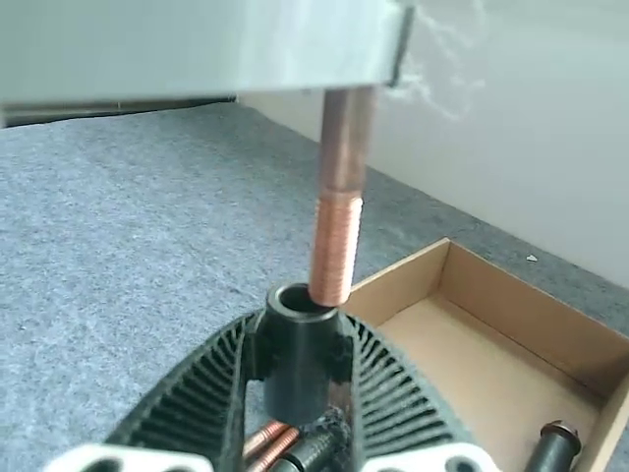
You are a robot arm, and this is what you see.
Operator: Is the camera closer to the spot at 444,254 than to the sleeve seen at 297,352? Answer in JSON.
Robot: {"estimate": false}
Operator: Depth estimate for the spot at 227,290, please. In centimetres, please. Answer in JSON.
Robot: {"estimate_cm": 34.3}
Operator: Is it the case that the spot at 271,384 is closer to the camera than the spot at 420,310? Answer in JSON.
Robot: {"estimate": true}
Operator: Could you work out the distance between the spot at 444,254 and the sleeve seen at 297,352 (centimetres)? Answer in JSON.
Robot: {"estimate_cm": 25.8}
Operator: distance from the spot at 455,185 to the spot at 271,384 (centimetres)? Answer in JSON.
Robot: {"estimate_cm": 44.2}
